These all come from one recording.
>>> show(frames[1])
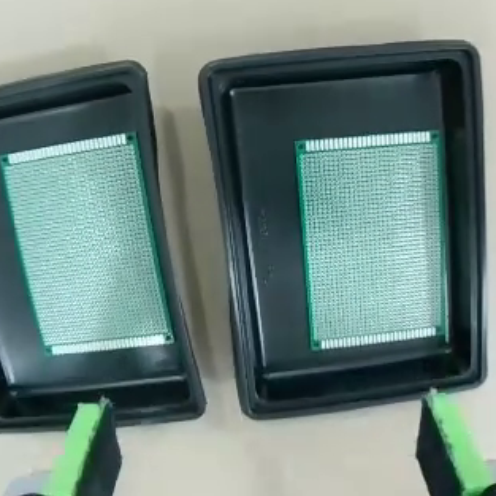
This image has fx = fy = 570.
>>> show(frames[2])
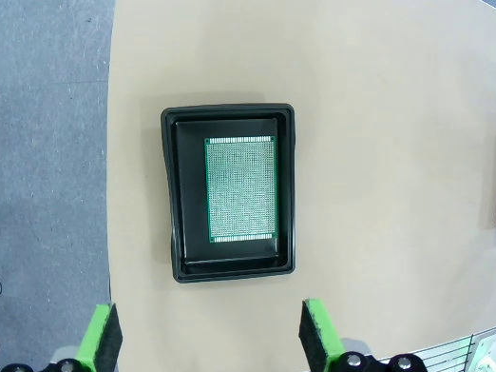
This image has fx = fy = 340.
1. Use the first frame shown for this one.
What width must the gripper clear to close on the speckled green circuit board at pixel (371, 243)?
approximately 3.2 inches
